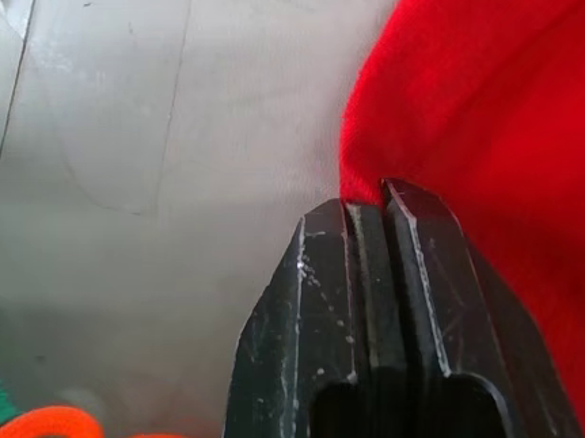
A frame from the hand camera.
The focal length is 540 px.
[request] What's the straight distance from the surface at (155, 205) over to the surface at (390, 373)?
[reply] 6.1 centimeters
[request] Tell me the distance from the viewpoint to the surface at (433, 285).
[reply] 6.3 centimeters
[request] Could you check if the surface at (390, 373) is closer to the camera than 4 centimeters? Answer yes or no.
[reply] no
